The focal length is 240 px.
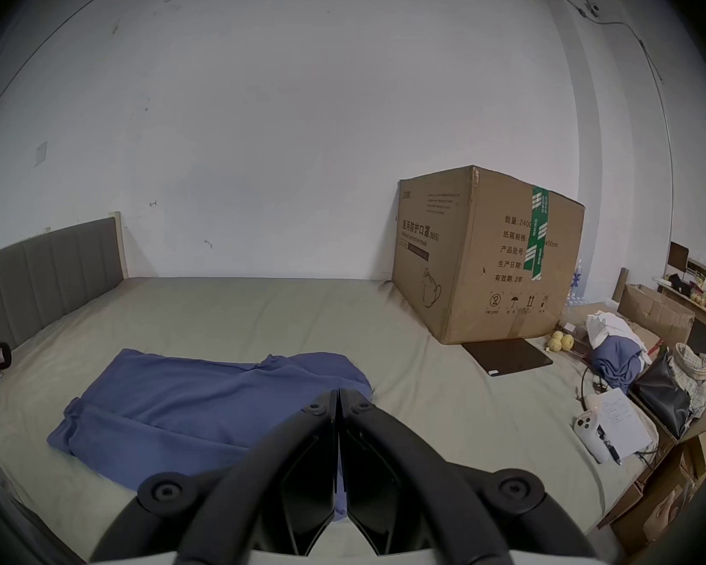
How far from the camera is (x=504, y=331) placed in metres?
0.684

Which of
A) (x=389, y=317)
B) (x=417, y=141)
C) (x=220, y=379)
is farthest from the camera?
(x=417, y=141)

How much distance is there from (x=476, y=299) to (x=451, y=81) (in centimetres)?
115.4

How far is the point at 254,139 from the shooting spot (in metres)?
0.937

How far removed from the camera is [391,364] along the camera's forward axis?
0.561 m

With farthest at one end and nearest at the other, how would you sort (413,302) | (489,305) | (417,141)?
(417,141) → (413,302) → (489,305)

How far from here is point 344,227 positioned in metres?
1.132

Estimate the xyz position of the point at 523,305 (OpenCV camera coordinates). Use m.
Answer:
(0.545, 0.073, 0.660)

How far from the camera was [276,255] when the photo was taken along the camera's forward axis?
3.696 feet

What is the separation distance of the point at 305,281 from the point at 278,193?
42.7cm

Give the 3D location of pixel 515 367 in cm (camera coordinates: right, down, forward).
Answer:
(44.5, 22.9, 54.5)

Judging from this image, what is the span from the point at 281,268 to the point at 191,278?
47.9cm

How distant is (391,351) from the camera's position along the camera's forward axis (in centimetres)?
61.6

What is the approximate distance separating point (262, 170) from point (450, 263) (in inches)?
35.09

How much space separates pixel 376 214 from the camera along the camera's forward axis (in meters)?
1.134

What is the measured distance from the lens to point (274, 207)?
1.056 metres

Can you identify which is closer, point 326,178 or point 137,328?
point 137,328

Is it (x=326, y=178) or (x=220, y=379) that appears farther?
(x=326, y=178)

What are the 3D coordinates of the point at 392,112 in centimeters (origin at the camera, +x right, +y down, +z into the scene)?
(19.6, -81.1, 97.4)

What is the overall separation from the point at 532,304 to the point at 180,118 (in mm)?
1695

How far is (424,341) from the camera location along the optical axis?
2.229ft

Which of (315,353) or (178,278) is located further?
(178,278)

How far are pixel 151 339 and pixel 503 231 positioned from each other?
3.364 feet
